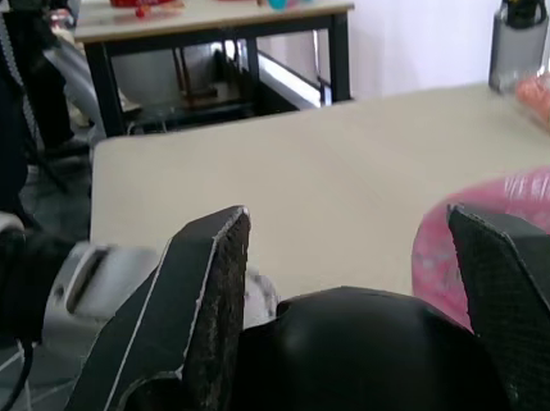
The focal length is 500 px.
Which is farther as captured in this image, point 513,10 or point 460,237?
point 513,10

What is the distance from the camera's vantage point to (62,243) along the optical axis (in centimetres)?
28.2

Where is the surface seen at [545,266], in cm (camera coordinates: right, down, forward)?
(3.7, 0.8, 6.7)

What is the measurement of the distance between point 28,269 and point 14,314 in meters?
0.024

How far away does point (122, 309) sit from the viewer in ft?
0.220

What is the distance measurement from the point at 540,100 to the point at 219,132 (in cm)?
44.9

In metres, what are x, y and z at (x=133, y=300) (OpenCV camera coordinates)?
(-0.019, 0.012, 0.068)

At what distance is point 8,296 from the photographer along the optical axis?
268 millimetres

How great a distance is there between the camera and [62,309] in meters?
0.258

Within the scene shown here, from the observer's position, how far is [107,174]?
25.76 inches

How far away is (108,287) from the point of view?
26.2cm

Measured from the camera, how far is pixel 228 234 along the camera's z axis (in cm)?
8.3

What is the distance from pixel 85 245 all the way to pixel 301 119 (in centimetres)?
54.0

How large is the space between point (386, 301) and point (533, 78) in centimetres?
68.8

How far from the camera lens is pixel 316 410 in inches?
2.80

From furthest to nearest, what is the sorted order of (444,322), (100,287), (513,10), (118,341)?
(513,10)
(100,287)
(444,322)
(118,341)

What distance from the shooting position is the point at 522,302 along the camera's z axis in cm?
6.7

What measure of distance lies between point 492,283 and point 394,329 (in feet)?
0.056

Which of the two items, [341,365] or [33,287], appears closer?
[341,365]

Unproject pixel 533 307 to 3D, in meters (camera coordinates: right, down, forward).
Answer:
(0.034, 0.013, 0.063)

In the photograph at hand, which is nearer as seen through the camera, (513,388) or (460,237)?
(513,388)

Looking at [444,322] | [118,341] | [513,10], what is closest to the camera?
[118,341]
